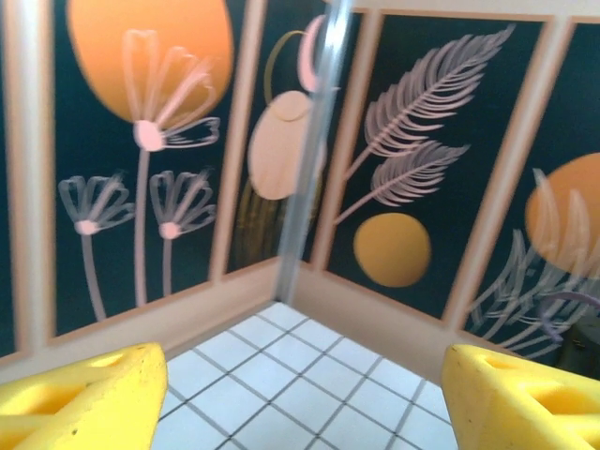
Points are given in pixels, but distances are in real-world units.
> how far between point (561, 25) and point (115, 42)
71.3cm
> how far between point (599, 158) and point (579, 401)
74.7cm
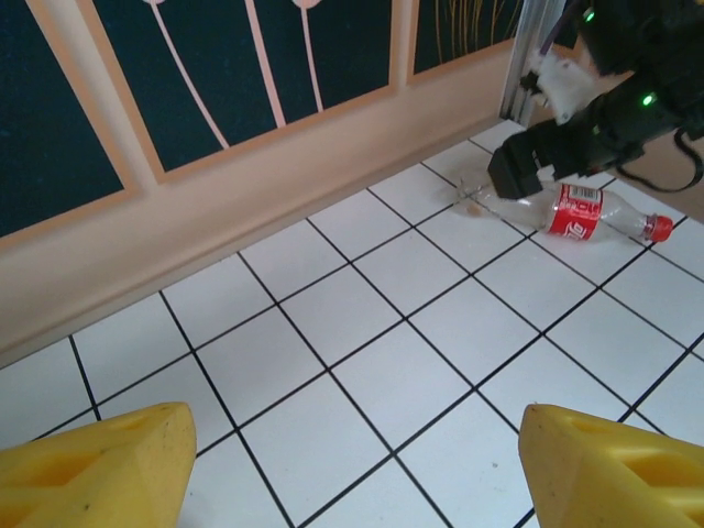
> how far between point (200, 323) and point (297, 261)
13.2cm
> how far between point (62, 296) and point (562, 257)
57.2cm
